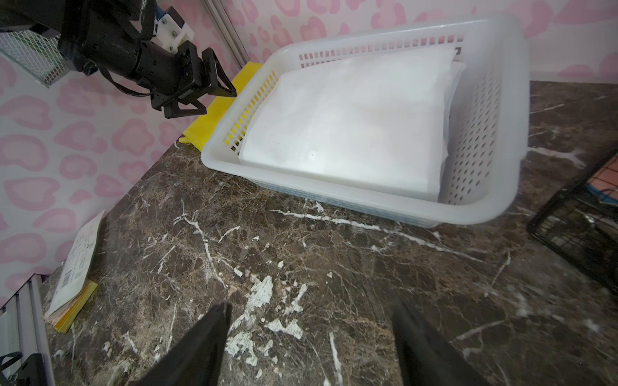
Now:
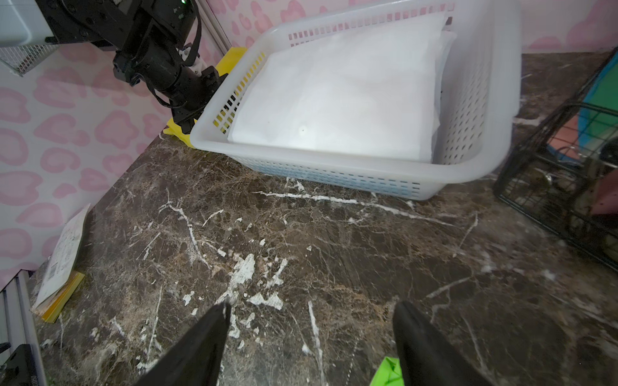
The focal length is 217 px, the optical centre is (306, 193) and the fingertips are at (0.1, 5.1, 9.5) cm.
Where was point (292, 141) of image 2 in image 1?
[302, 164]
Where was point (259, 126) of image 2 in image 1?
[270, 147]
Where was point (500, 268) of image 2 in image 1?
[538, 313]
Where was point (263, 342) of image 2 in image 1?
[282, 373]
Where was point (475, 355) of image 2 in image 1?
out of view
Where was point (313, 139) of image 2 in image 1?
[323, 164]
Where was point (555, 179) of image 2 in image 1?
[596, 221]
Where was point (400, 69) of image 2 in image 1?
[409, 100]
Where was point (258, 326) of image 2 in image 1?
[277, 355]
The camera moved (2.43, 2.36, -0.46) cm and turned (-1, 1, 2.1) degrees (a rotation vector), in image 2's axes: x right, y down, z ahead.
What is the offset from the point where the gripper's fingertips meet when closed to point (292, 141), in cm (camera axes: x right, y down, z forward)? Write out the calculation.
Same point in image 1: (302, 164)
Lens distortion: small
With the camera's turn undone = (302, 164) rotated by (1, -1, -2.1) degrees = (297, 160)
Parallax in y = 160 - 141 = 19 px
Pixels from centre = 160 - 193 = -33 px
Depth = (focal length * move down - pixels from centre * move ahead) / parallax = (217 * 2.36 - (-33) * (-0.46)) / 19 = (512.12 - 15.18) / 19 = 496.94 / 19 = 26.2 cm
Right of the camera ≈ -1.7 cm
Down from the camera ≈ -5.9 cm
Offset = (right, down, depth) - fingertips = (-1.7, -5.9, 26.2) - (0.1, 5.1, 9.5) = (-1.8, -11.0, 16.7) cm
If I closed now, would that point be between the fingertips? no
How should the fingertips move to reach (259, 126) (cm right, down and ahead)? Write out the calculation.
Same point in image 1: (270, 147)
Lens distortion: small, but non-square pixels can throw off triangulation
Depth by eye ≈ 29.3 cm
Right of the camera ≈ -6.2 cm
Down from the camera ≈ -8.4 cm
Offset = (right, down, depth) - fingertips = (-6.2, -8.4, 29.3) - (0.1, 5.1, 9.5) = (-6.3, -13.5, 19.8) cm
If I closed now, would that point be between the fingertips? no
